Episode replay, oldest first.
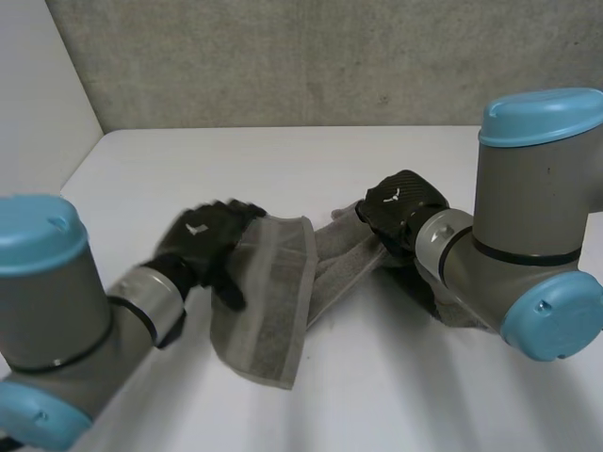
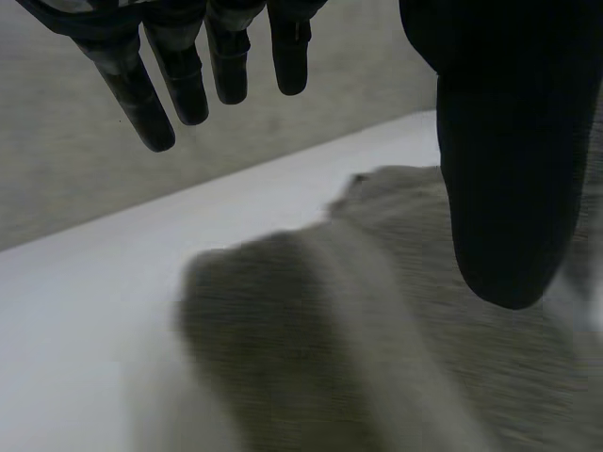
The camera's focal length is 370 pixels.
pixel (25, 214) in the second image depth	58.8 cm
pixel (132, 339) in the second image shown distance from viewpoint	29.0 cm
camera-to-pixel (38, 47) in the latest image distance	54.3 cm
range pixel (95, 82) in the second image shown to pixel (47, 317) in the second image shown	40.8 cm
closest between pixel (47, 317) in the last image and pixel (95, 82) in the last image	pixel (47, 317) in the last image
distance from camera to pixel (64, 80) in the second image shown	56.9 cm
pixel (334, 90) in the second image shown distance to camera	82.0 cm
